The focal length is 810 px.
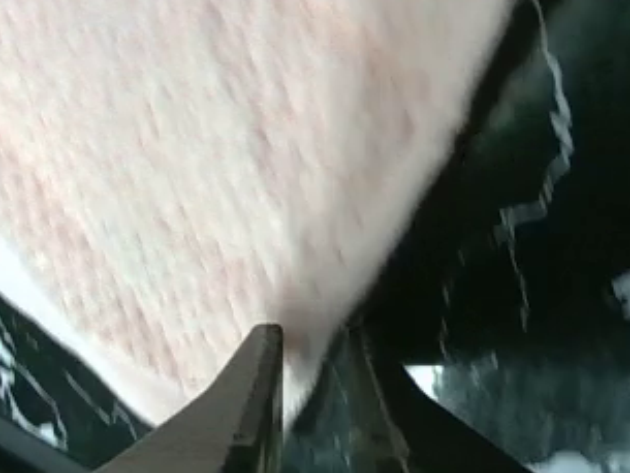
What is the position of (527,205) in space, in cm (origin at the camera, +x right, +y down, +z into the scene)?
(3.1, -0.5, 11.9)

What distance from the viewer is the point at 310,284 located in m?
0.147

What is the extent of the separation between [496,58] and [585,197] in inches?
0.91

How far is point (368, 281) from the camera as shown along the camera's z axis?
5.58 inches

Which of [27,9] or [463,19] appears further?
[27,9]

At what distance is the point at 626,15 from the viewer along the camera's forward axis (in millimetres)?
99

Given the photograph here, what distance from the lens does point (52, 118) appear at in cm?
16.4

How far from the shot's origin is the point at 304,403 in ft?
0.556

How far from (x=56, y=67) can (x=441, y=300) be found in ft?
0.283

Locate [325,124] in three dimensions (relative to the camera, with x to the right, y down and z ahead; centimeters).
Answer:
(0.2, -1.8, 12.8)

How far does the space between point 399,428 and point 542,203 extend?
4.3cm

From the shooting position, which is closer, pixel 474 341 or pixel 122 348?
pixel 474 341

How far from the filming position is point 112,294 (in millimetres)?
179

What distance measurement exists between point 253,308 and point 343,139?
0.146 ft

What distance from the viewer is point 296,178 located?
13.6 cm

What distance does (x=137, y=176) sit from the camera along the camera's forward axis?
15.8 centimetres

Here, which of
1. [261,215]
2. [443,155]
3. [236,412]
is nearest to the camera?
[236,412]

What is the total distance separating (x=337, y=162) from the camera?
13.1cm

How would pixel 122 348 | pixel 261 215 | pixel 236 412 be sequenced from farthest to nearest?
1. pixel 122 348
2. pixel 261 215
3. pixel 236 412

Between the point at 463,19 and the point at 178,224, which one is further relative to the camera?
the point at 178,224

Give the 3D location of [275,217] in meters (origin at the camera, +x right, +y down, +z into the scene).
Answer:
(-0.007, -0.003, 0.143)

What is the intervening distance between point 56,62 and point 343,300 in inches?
2.83

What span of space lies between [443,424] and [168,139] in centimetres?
7.8
